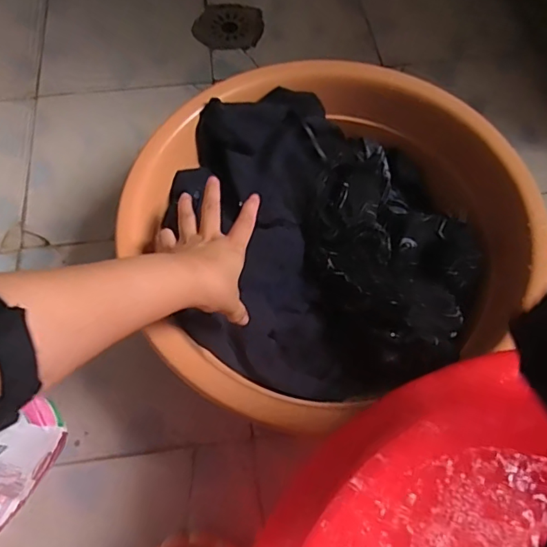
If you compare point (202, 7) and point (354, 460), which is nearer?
point (354, 460)

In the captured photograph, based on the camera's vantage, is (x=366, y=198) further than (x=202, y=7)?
No

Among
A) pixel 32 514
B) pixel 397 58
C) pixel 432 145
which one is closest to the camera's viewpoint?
pixel 32 514

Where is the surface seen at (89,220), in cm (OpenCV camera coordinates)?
(-27.7, -7.9, 74.0)

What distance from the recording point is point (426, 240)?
58.9 centimetres

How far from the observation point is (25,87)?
84.3cm

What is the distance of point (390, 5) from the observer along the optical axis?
94.9 centimetres

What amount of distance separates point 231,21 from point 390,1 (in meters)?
0.313

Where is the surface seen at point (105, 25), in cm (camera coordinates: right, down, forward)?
(-31.5, -46.4, 91.9)

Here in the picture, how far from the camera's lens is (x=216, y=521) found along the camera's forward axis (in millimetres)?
559

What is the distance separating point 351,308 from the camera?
1.894 ft

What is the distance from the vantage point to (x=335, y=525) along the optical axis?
0.522 m

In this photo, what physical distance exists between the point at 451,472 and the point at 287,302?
264mm

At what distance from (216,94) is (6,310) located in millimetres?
445

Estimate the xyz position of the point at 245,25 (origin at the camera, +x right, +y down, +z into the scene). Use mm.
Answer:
(-53, -469, 926)

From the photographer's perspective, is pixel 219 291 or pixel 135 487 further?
pixel 135 487

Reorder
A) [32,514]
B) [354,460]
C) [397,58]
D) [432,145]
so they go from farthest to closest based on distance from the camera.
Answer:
1. [397,58]
2. [432,145]
3. [32,514]
4. [354,460]

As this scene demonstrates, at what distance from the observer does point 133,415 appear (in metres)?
0.599

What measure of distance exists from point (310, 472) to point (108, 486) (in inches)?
12.11

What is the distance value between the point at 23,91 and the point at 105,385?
55.7cm

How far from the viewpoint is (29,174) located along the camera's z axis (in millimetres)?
762

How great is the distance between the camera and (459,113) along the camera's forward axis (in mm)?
572

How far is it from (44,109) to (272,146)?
46.9 cm
